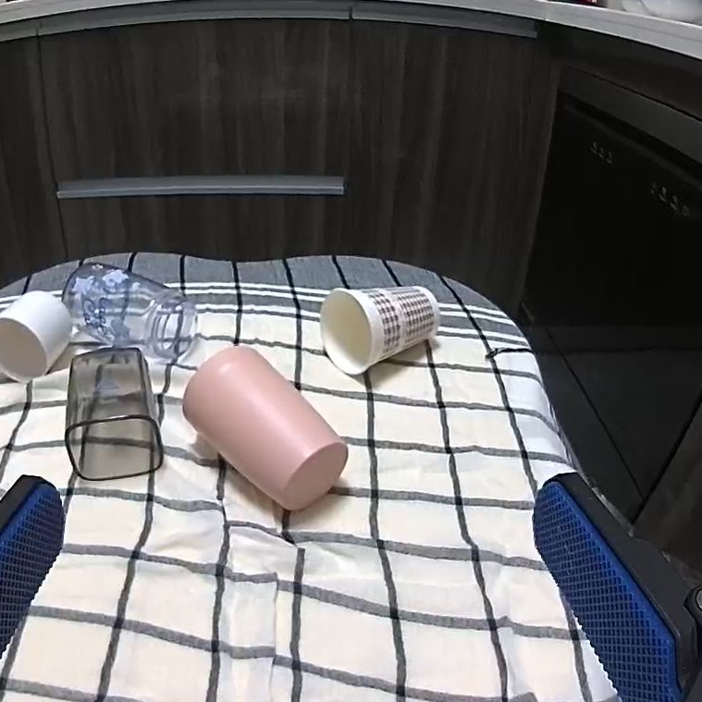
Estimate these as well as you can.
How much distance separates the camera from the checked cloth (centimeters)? 25.8
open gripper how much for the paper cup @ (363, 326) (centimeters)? 6.0
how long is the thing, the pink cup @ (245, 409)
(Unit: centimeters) 11.9
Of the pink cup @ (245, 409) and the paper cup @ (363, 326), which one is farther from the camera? paper cup
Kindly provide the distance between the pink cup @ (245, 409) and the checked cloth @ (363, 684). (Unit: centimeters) 18.9
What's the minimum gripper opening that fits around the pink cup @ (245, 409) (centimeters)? 6.6
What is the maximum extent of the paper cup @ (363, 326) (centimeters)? 10.5
